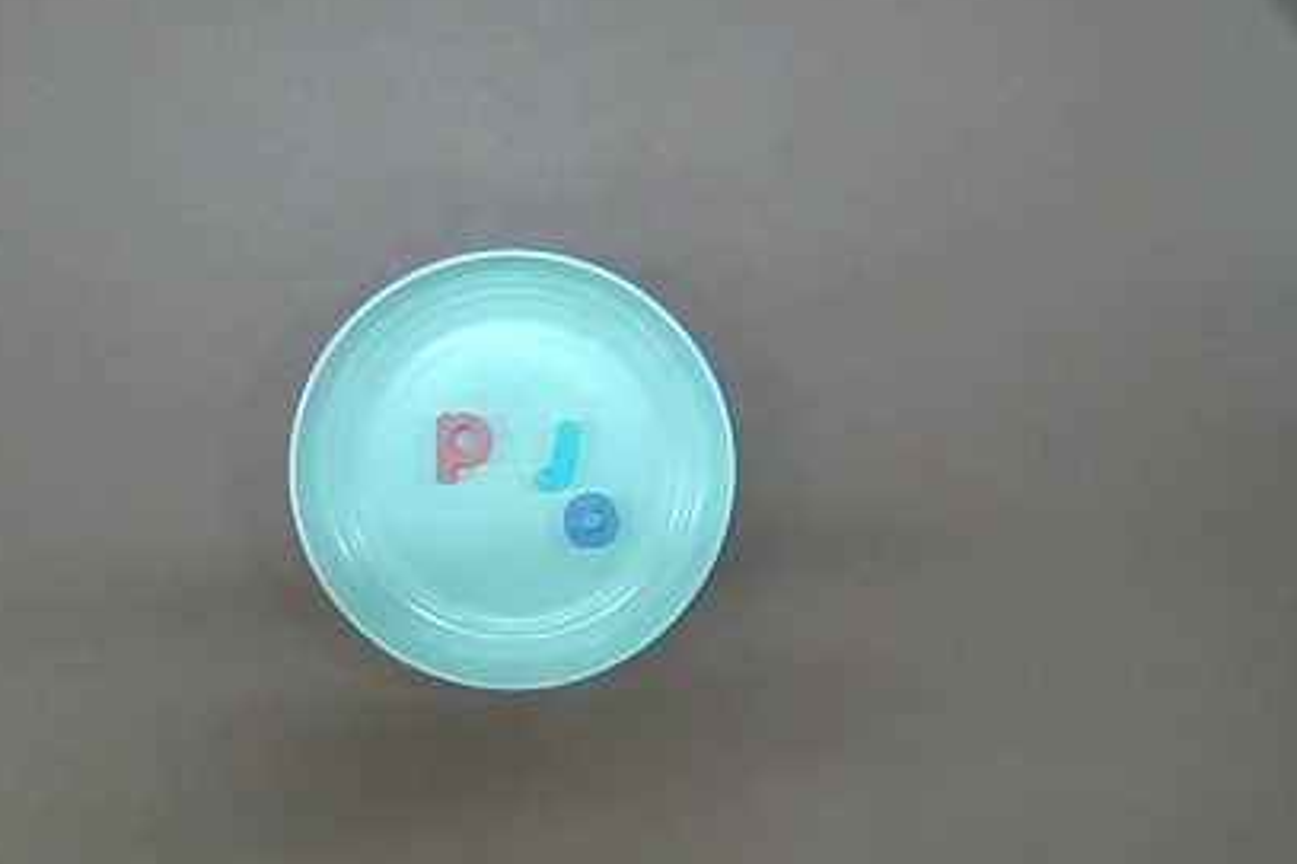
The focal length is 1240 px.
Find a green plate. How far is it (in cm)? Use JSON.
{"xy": [514, 451], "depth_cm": 56.4}
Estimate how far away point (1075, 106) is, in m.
0.56
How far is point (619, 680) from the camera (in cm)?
58.7
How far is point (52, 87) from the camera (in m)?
0.55
